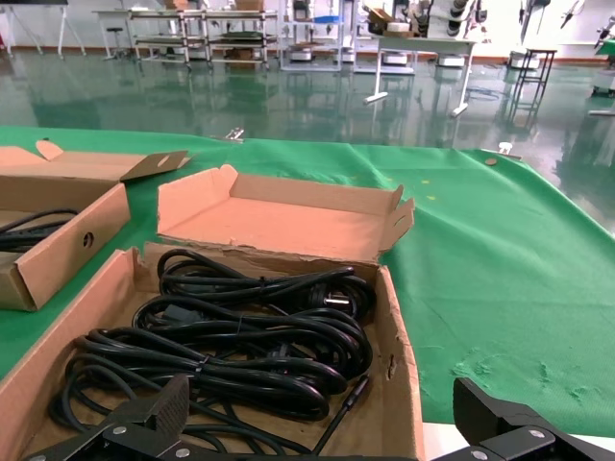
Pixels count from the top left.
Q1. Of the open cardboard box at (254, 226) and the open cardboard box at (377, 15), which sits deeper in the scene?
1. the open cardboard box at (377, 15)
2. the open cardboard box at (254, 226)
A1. 1

